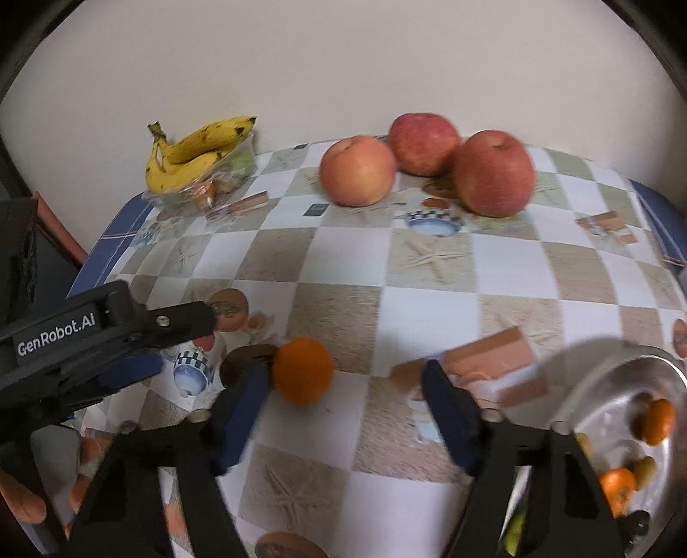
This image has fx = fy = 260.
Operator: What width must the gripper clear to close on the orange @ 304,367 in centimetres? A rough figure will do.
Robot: 3 cm.
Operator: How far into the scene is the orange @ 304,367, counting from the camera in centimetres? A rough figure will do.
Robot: 14 cm.
